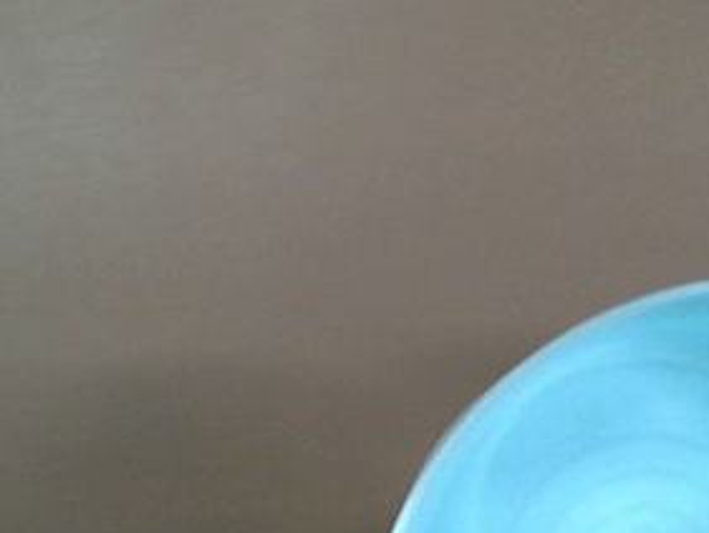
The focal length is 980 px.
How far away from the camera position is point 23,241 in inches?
13.51

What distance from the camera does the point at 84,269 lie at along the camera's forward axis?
0.343m

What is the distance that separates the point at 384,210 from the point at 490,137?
0.044m

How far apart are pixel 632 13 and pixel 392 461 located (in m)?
0.174

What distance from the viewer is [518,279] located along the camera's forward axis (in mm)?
333

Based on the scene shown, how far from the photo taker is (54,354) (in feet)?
1.134

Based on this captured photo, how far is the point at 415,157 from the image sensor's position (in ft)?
1.089

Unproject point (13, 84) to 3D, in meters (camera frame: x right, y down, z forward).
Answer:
(-0.113, -0.061, 0.339)

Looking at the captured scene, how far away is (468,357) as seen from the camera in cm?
33.6

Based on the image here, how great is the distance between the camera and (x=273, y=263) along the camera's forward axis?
33.8 centimetres

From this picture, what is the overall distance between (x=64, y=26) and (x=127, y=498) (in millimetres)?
162

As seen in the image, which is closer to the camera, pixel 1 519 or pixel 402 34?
pixel 402 34

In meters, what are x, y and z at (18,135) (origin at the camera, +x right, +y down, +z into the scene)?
(-0.112, -0.044, 0.340)

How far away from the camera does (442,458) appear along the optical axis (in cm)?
17.0

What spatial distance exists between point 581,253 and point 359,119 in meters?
0.088

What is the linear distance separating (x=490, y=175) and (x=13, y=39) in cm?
16.6

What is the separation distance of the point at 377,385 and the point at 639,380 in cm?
17.1

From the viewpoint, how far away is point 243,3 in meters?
0.332

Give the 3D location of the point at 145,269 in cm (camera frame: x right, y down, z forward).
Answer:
(-7.0, 0.1, 34.1)
